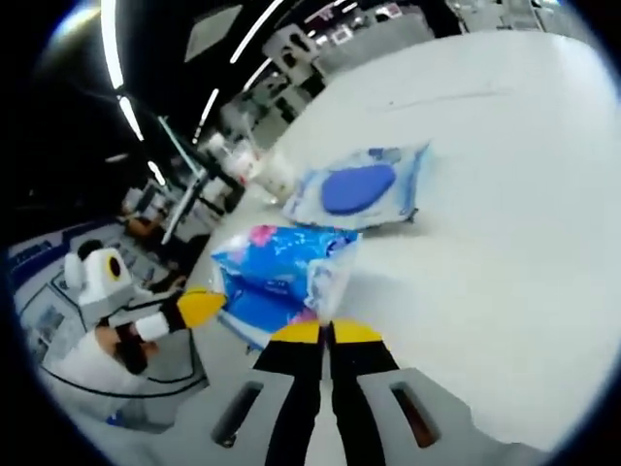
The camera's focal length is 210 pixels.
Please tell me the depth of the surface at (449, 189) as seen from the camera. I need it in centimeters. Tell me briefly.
The surface at (449, 189) sits about 16.6 centimetres away.
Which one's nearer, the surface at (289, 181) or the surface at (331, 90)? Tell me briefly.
The surface at (289, 181) is nearer the lens.
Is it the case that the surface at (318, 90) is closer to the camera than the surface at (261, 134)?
yes
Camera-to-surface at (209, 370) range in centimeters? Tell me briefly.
Roughly 24.3 centimetres from the viewpoint.
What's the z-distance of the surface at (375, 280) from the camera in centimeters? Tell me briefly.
Estimated at 17.2 centimetres.
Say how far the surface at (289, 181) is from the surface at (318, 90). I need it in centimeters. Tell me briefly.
Just about 310.2 centimetres.
